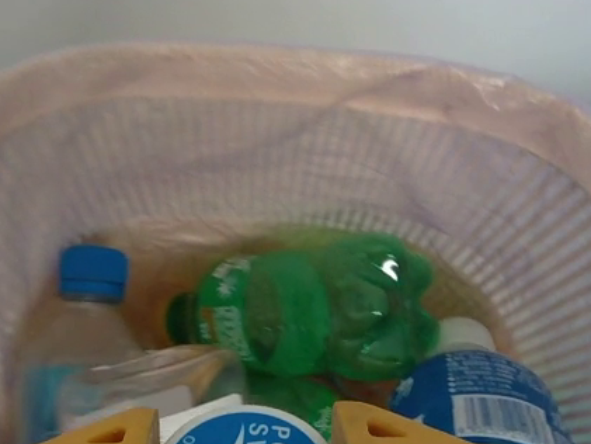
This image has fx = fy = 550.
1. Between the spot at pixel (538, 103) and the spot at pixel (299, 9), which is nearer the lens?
spot at pixel (538, 103)
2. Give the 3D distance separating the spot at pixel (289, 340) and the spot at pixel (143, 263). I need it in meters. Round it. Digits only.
0.08
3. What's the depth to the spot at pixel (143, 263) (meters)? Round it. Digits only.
0.26
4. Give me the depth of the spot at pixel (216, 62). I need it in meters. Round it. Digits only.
0.18
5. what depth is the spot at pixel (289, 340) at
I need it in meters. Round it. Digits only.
0.23
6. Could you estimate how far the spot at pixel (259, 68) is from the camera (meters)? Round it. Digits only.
0.18
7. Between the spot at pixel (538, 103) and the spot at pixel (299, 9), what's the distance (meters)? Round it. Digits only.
0.29
